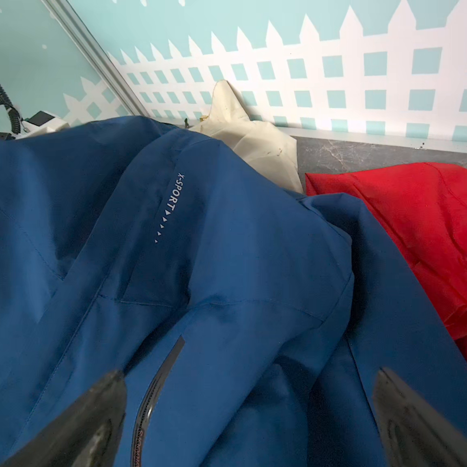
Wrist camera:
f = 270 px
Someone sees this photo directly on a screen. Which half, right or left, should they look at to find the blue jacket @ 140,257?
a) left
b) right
a) left
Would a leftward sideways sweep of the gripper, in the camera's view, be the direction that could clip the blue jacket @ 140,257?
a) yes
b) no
a) yes
